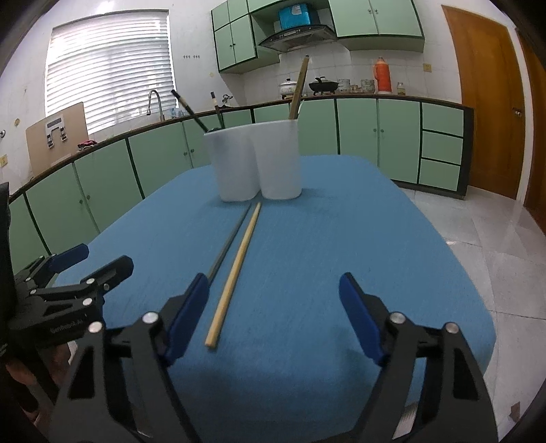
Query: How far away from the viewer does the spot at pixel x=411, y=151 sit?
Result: Around 134.3 cm.
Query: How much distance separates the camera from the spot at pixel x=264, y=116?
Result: Its depth is about 198.9 cm.
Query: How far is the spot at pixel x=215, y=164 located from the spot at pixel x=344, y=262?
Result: Close to 25.1 cm.
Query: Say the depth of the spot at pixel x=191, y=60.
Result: Its depth is about 174.4 cm.
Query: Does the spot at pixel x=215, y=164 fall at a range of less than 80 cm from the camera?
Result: yes
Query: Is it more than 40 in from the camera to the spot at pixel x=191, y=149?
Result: yes
